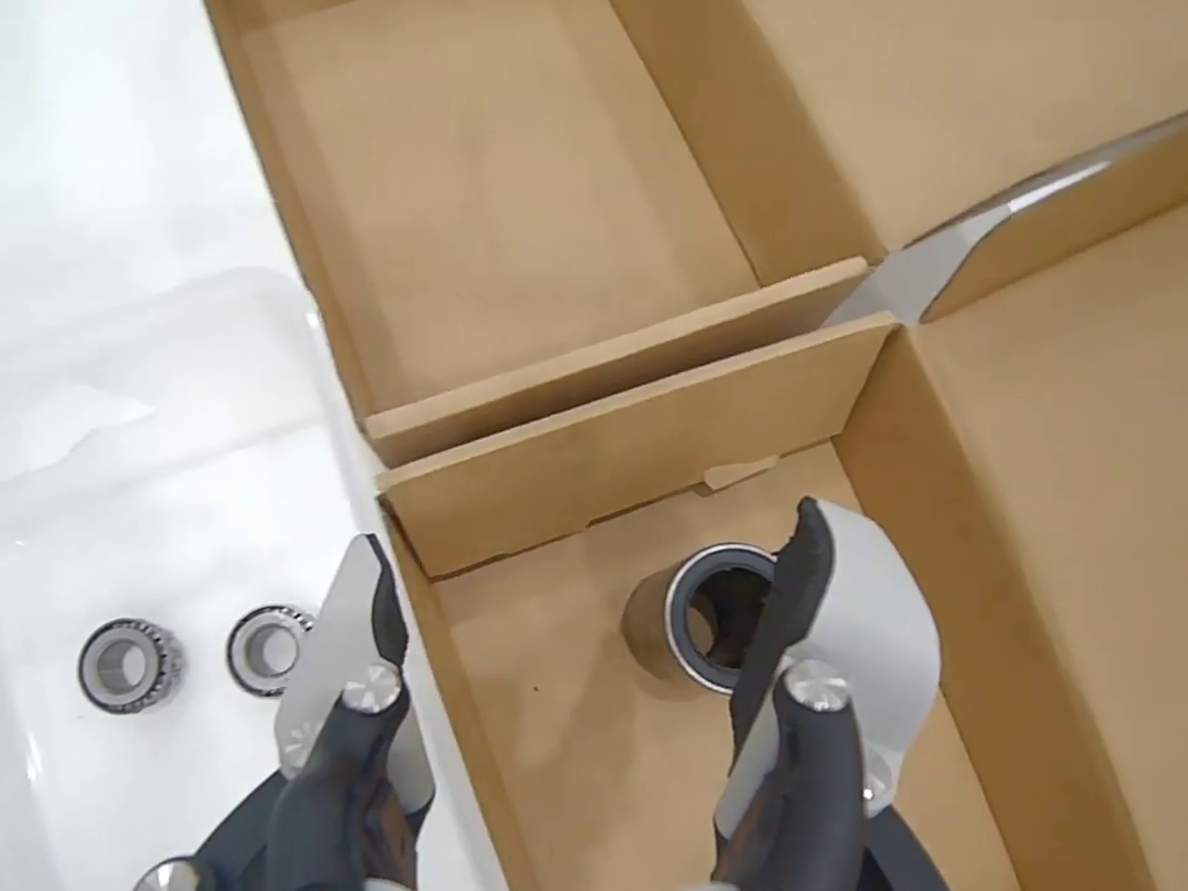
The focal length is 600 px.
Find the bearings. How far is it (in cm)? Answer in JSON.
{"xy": [124, 666], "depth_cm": 24.3}
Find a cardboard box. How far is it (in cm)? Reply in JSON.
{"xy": [1104, 465], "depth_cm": 19.7}
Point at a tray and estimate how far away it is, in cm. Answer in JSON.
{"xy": [103, 340], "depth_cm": 18.2}
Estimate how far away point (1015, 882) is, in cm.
25.6
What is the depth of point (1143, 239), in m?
0.186
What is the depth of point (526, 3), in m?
0.318
